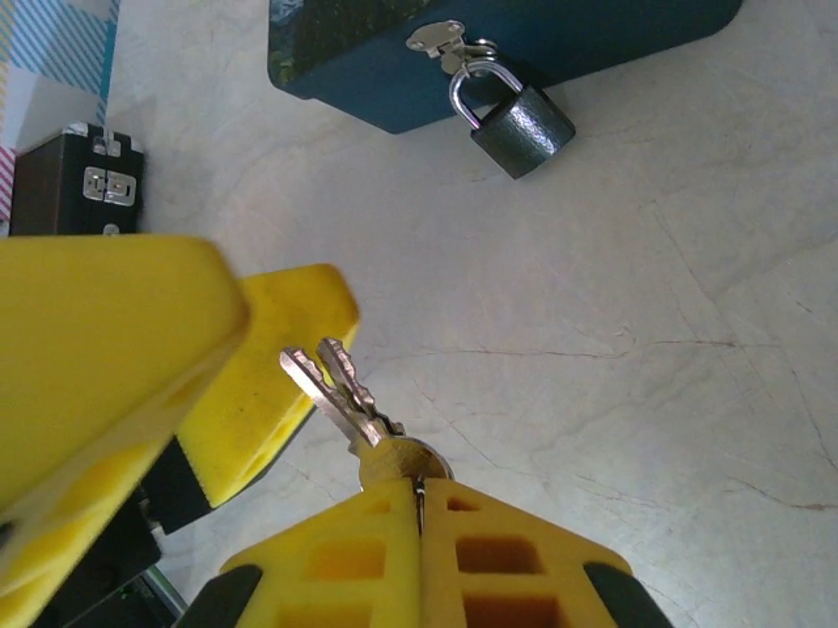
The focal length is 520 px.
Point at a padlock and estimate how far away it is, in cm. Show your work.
Position in the image: (525, 130)
Edges: (461, 69), (549, 157)
Apparent size = sqrt((549 - 461)^2 + (157 - 69)^2) = 124 px
Physical size: about 4.9 cm
Depth = focal length * physical size / apparent size = 520 * 4.9 / 124 = 20.5 cm
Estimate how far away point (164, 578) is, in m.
0.42
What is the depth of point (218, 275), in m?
0.07
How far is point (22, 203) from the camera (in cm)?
51.9
